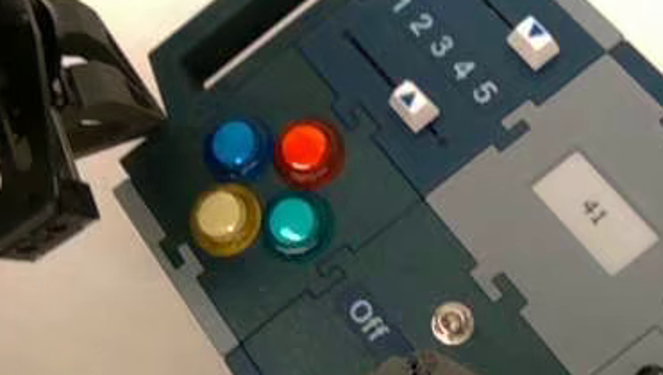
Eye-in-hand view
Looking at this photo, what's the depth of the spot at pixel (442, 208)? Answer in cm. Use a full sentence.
The distance between the camera and the spot at pixel (442, 208) comes out to 30.7 centimeters.

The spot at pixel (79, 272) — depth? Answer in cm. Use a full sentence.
Along the camera's viewing axis, the spot at pixel (79, 272) is 45.1 centimeters out.

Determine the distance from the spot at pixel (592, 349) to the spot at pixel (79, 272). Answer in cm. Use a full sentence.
The distance of the spot at pixel (592, 349) from the spot at pixel (79, 272) is about 30.2 centimeters.

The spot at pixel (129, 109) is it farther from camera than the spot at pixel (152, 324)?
nope

